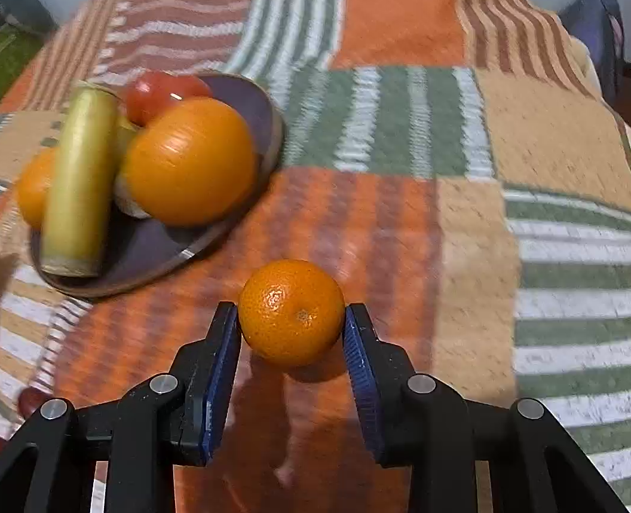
**What's the depth to the spot at (177, 2)?**
334 millimetres

**Tell me the distance from the viewpoint to the plate at pixel (248, 95).**
226 millimetres

**Can you tell me whether the spot at (379, 332) or the patchwork cloth at pixel (567, 163) is closer to the camera?**
The spot at (379, 332)

**Determine whether the spot at (145, 57) is positioned at a distance of less than 100 millimetres from the camera. Return a boolean.**
False

**The spot at (361, 365) is how far from the camera?**
96 millimetres

**When you look at this picture and think about how far things are from the camera, which would you say is nearer, the spot at (218, 469) or the spot at (97, 156)?**
The spot at (218, 469)

**Camera distance of the spot at (56, 189)?**
160 millimetres

**Please give distance of the plate at pixel (248, 95) from the spot at (177, 2).**
243 millimetres

